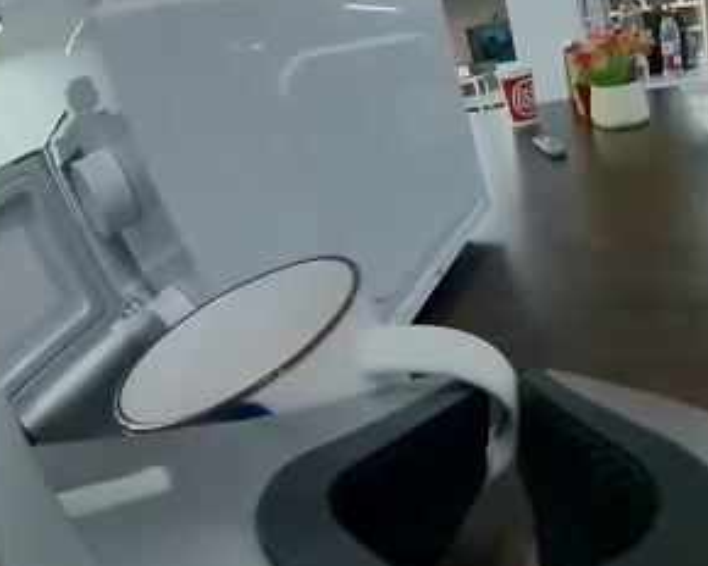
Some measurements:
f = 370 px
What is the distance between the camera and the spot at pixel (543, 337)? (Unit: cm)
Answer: Approximately 23.0 centimeters.
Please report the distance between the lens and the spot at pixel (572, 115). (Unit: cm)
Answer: 62.2 centimeters from the camera.
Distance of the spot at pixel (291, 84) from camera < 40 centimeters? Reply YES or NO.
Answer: YES
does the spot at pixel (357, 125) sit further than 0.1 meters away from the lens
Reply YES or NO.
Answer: YES
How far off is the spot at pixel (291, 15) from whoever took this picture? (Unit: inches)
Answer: The depth is 7.3 inches.
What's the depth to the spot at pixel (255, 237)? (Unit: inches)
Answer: Looks like 7.6 inches.
